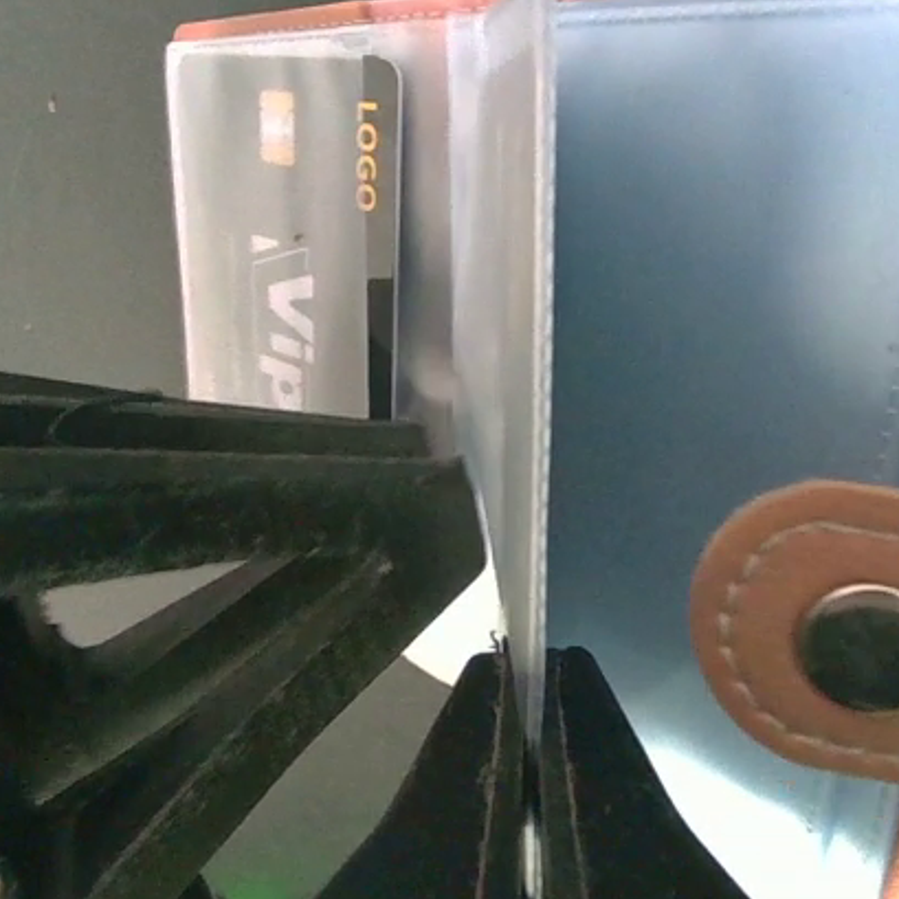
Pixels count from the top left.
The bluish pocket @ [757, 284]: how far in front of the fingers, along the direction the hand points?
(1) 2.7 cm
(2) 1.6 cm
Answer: 2
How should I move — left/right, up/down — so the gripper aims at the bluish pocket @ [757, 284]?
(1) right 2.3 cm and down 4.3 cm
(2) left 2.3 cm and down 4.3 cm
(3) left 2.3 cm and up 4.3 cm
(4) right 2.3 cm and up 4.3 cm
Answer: 4
